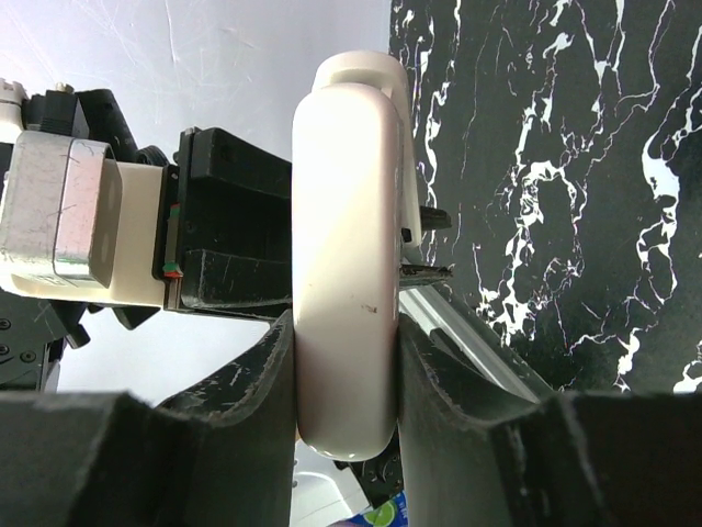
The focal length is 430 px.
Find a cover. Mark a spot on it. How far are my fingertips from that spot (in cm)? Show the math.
Where the fingertips would meet: at (350, 324), depth ≈ 14.9 cm
Cover: at (344, 253), depth ≈ 11.2 cm
Ahead = object depth − fingertip depth = 11.2 − 14.9 = -3.7 cm
Right of the fingertips ≈ -0.1 cm
Down from the fingertips ≈ -2.3 cm
Straight-line distance = √(ahead² + right² + down²) = √((-3.7)² + (-0.1)² + (-2.3)²) = 4.4 cm
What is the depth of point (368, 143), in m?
0.11
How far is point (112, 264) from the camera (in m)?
0.16
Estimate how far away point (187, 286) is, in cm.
16.5
